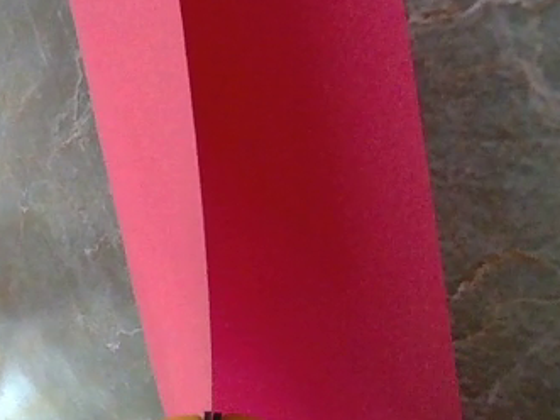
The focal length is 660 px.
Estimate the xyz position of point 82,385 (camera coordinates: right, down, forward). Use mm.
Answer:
(-76, 67, 248)

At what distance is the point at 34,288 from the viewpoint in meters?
0.265

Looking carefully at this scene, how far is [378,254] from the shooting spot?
8.8 centimetres

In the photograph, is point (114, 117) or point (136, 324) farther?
point (136, 324)

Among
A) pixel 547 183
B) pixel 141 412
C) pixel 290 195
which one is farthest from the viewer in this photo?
pixel 141 412

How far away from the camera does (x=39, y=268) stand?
0.248 metres

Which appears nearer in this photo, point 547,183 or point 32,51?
point 547,183

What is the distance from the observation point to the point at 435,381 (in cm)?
9.0

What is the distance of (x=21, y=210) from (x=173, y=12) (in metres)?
0.157

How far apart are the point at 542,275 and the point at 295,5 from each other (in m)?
0.044

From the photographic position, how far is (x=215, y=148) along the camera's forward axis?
9.8 cm

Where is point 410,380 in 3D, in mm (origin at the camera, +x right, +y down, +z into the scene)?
(17, 23, 91)

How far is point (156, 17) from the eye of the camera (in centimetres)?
11.9

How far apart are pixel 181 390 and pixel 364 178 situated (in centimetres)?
9.9

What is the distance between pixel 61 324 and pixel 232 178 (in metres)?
0.173

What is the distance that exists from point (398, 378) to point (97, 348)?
5.85 inches

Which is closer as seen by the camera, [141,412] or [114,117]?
[114,117]

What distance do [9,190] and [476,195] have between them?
214mm

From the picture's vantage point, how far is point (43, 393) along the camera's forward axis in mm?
311

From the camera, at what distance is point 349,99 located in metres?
0.084

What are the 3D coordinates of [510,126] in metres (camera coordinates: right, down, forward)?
(0.024, -0.009, 0.072)

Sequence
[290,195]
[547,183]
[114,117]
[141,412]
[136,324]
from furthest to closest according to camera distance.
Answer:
[141,412] > [136,324] > [114,117] > [290,195] > [547,183]

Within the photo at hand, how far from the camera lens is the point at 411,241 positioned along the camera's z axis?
3.36 inches
